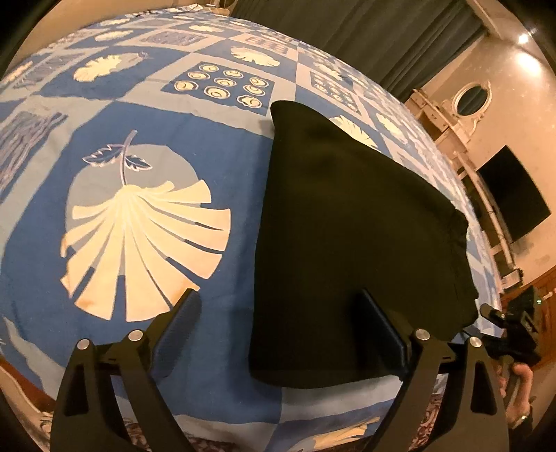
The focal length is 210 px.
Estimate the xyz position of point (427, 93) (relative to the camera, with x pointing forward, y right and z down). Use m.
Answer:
(2.077, 2.252, -2.094)

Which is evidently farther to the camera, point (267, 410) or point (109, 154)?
point (109, 154)

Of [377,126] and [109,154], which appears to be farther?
[377,126]

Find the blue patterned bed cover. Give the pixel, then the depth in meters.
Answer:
(146, 115), 0.165 meters

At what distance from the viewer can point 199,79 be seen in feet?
0.782

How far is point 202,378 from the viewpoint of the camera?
0.091 metres

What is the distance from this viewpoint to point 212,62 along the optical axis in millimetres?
289

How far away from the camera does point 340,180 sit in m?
0.155

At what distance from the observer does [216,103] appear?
0.217m

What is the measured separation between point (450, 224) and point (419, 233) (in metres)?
0.098

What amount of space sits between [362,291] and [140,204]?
0.148m

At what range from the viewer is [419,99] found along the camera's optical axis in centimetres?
199.6

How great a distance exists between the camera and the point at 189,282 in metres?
0.115

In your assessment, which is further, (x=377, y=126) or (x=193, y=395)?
(x=377, y=126)

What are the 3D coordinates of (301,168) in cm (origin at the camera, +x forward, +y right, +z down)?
(14.8, 1.7, -4.6)

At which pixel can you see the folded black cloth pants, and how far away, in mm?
[351, 250], 127 mm

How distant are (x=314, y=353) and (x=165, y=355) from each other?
68 millimetres

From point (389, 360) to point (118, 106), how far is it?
308 mm

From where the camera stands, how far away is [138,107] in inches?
6.55
